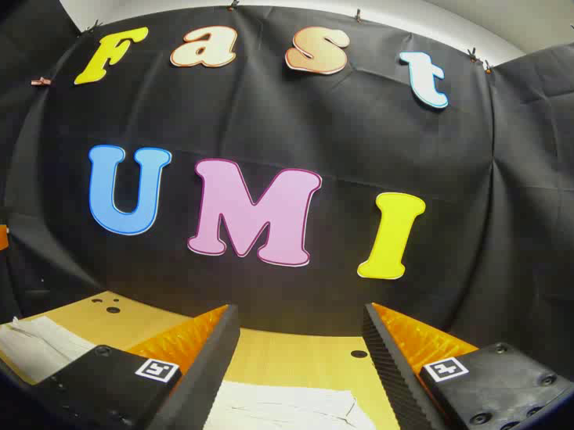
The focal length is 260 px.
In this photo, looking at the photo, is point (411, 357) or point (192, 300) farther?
point (192, 300)

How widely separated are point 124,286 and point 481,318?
4.195 ft

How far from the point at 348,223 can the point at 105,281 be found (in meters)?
0.847

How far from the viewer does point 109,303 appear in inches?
28.70

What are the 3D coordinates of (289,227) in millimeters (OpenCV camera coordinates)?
(6, 37, 671)

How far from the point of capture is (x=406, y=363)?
0.075 metres

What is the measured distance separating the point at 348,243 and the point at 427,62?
0.797 metres

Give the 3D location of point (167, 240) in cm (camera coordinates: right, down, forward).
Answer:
(-35.4, 8.9, 67.9)

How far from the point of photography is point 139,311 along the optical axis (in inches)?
29.50

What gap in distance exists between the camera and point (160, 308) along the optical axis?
73.0 centimetres

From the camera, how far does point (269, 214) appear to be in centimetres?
66.6

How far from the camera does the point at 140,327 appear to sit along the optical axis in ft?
2.126

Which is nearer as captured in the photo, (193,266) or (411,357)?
(411,357)

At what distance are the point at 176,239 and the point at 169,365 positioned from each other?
2.215 feet

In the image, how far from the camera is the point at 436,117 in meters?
0.656

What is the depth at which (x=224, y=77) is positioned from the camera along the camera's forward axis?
0.637 metres

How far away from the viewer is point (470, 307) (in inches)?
26.73

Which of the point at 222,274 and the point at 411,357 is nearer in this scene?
the point at 411,357

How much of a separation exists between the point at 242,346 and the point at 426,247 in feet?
2.218

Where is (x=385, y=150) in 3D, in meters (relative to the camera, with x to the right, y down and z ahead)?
(0.284, -0.209, 0.659)

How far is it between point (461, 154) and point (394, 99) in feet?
1.020
